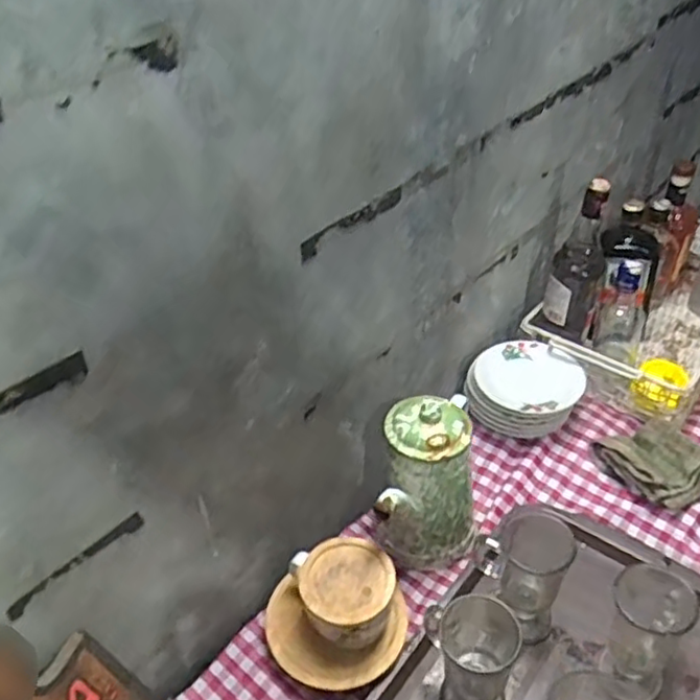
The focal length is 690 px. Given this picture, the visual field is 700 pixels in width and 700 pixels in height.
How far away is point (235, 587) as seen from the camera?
0.77 meters

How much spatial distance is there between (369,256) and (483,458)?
401mm

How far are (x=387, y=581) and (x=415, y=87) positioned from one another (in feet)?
1.64

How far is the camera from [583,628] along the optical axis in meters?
0.78

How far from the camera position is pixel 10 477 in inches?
19.35

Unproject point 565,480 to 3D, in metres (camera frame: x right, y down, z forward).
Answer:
(0.295, 0.178, 0.937)

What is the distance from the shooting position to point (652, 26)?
1034mm

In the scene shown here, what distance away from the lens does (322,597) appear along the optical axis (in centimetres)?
70.6

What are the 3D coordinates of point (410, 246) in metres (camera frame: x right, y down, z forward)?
(0.066, -0.115, 0.756)

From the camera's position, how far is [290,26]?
1.697ft

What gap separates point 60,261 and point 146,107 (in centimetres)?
11.6

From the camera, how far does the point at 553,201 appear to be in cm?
103.7

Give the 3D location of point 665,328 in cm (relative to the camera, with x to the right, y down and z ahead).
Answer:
(54.0, -3.7, 117.5)

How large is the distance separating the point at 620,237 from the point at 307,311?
559mm

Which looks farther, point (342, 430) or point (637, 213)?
point (637, 213)

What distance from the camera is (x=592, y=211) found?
930 millimetres

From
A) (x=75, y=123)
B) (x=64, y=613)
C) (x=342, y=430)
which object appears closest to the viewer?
(x=75, y=123)

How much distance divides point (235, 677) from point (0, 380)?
47.8 centimetres

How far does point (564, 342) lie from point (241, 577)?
1.825 ft

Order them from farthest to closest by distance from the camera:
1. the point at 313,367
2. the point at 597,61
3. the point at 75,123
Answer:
1. the point at 597,61
2. the point at 313,367
3. the point at 75,123

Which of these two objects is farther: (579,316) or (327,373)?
(579,316)

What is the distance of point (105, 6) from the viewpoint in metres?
0.40

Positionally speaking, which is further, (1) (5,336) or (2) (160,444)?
(2) (160,444)
